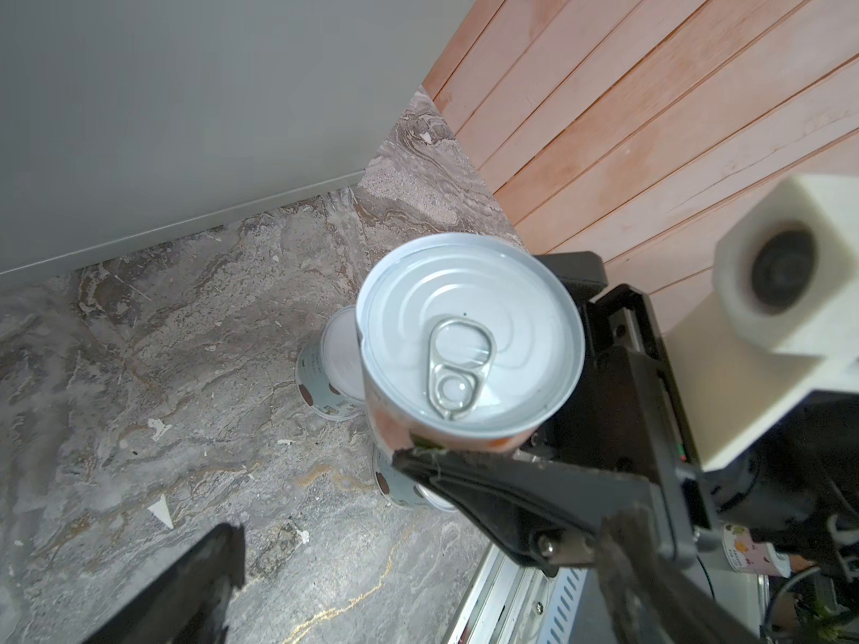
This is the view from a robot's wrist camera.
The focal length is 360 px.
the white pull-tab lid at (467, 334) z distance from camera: 121mm
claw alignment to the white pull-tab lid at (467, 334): right: 19mm, up: 32mm
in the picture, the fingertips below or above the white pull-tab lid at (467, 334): below
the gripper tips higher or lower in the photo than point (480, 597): higher
